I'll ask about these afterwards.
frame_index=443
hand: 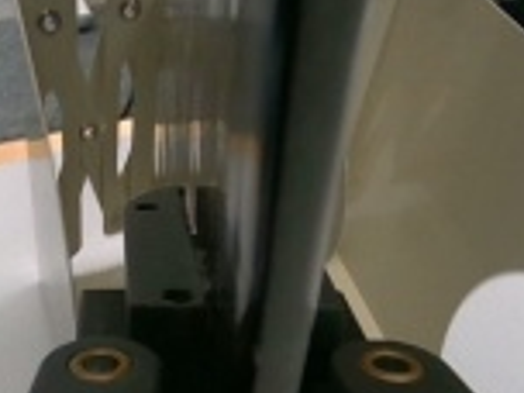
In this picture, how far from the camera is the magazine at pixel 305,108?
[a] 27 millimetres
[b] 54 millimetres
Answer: [b] 54 millimetres
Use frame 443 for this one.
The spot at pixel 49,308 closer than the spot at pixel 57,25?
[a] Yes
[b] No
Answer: [b] No
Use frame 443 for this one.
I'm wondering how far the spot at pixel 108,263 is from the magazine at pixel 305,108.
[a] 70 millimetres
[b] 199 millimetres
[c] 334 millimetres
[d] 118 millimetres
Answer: [c] 334 millimetres
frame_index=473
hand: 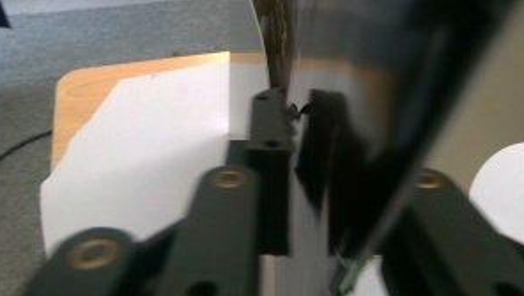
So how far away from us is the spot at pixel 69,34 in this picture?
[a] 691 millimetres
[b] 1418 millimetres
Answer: [b] 1418 millimetres
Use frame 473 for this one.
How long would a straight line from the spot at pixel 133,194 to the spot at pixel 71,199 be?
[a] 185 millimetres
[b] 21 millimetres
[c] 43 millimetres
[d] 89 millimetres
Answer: [c] 43 millimetres
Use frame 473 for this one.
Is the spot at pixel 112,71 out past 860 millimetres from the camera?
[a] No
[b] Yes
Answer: [a] No
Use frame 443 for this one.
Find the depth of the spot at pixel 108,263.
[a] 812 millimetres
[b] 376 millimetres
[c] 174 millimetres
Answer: [b] 376 millimetres
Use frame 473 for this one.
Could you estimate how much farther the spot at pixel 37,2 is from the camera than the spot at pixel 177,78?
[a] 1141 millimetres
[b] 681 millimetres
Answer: [a] 1141 millimetres
